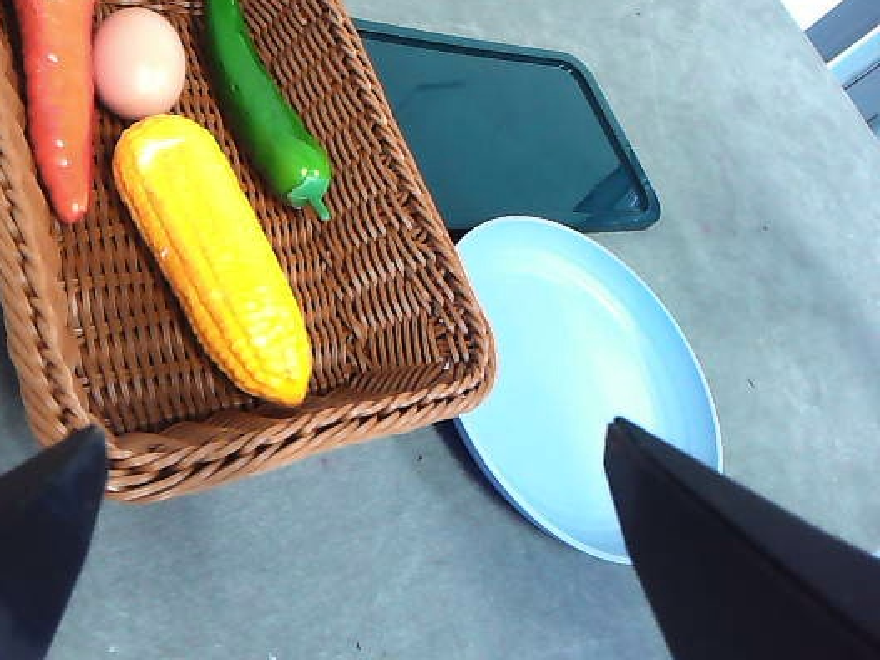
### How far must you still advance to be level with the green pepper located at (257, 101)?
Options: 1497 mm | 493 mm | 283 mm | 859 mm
283 mm

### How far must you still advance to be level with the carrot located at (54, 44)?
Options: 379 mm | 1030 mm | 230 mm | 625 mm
230 mm

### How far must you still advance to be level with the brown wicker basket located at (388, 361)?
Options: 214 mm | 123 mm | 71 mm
214 mm

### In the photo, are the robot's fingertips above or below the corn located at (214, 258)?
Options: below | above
below

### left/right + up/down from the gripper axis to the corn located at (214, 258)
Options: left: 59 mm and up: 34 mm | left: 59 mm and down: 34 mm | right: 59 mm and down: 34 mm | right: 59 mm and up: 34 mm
left: 59 mm and down: 34 mm

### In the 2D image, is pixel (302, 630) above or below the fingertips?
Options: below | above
below

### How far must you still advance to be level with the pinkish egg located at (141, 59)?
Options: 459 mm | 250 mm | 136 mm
250 mm

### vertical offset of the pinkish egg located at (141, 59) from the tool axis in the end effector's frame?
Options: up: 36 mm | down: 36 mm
up: 36 mm

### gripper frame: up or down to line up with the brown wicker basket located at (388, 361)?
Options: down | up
down

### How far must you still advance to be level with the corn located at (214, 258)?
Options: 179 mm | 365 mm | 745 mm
179 mm

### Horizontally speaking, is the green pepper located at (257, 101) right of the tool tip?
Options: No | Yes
No

